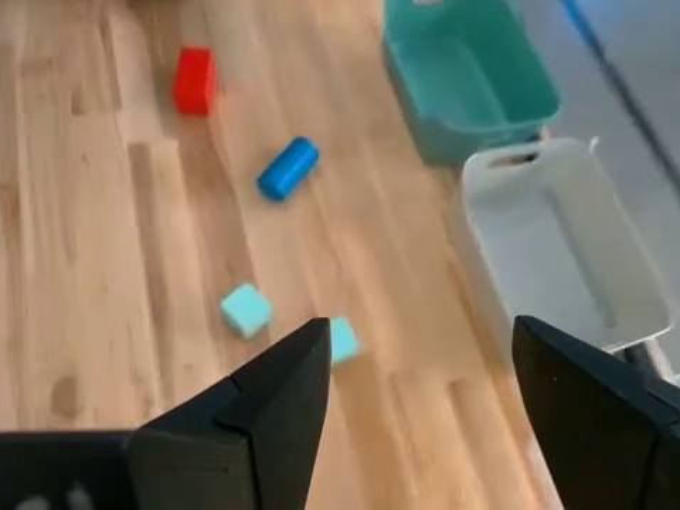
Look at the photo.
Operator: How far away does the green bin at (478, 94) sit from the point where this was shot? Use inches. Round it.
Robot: I'd estimate 21 inches.
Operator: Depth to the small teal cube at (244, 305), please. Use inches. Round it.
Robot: 14 inches or so.
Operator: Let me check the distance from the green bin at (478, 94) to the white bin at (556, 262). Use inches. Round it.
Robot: approx 9 inches
